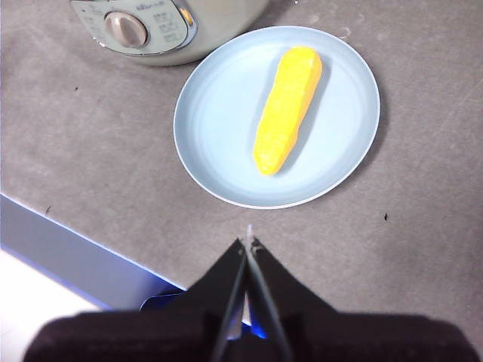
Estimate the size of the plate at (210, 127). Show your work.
True span ≈ 19.9 cm
Opposite edges: (190, 175), (363, 59)
Span in pixels = √((363 - 190)² + (175 - 59)²) = 208 px
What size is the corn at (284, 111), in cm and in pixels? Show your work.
True span ≈ 13.1 cm
Opposite edges: (262, 174), (308, 46)
Span in pixels = √((308 - 262)² + (174 - 46)²) = 136 px
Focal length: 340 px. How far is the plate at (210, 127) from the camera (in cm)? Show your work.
Distance = focal length · true span / span in pixels = 340 · 19.9 / 208 = 32.5 cm
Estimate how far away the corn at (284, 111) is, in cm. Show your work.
Distance = focal length · true span / span in pixels = 340 · 13.1 / 136 = 32.8 cm
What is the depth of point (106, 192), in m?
0.36
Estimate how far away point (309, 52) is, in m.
0.32
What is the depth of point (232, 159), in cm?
34.1
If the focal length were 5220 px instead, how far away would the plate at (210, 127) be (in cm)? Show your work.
Distance = focal length · true span / span in pixels = 5220 · 19.9 / 208 = 499.4 cm
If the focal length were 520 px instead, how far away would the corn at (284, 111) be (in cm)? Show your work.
Distance = focal length · true span / span in pixels = 520 · 13.1 / 136 = 50.1 cm
